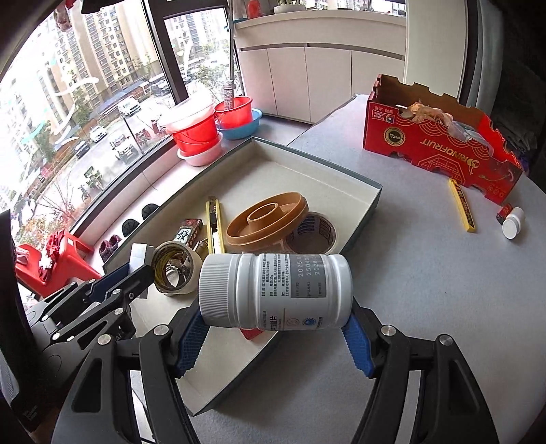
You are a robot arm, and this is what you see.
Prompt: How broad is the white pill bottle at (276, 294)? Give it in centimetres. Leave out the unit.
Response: 3.7

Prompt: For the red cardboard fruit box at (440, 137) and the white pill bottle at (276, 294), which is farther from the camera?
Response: red cardboard fruit box

